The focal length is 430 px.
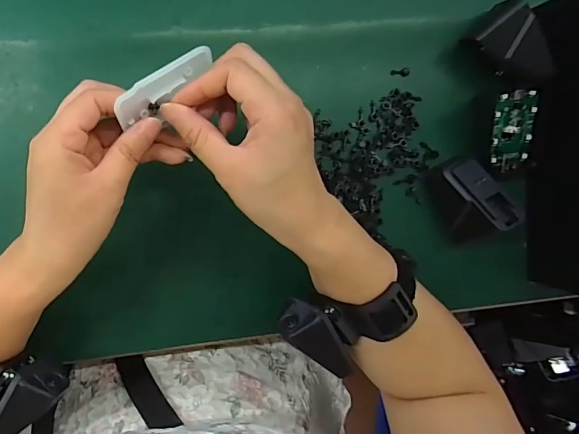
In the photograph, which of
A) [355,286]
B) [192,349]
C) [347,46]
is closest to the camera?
[355,286]

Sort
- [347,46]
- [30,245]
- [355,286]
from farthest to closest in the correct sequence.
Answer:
1. [347,46]
2. [355,286]
3. [30,245]

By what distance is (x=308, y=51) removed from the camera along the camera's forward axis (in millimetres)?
344

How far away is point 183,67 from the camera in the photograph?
0.244 m

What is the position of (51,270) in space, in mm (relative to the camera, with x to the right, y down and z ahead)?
(-134, 30, 221)

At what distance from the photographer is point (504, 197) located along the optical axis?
36.3cm

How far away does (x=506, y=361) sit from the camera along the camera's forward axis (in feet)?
2.186

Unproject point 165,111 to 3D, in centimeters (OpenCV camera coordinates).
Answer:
(-7.6, -6.4, 24.6)

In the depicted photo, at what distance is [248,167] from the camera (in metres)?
0.244

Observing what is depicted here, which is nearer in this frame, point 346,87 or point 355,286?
point 355,286

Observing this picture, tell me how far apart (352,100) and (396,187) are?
0.265 feet

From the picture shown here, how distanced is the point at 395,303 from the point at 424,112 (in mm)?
169

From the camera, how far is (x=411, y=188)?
1.234 feet

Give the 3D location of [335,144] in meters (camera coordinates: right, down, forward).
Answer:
(0.035, -0.060, 0.357)

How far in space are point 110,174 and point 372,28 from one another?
0.246 meters

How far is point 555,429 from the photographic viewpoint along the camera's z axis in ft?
2.267

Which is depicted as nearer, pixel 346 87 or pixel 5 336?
pixel 5 336

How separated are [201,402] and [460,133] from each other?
30.4cm

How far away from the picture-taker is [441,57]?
1.241 feet

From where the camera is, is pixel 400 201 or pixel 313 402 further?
pixel 313 402

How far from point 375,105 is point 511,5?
11.5 centimetres

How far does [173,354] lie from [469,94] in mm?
336

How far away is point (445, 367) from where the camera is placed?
1.052 feet
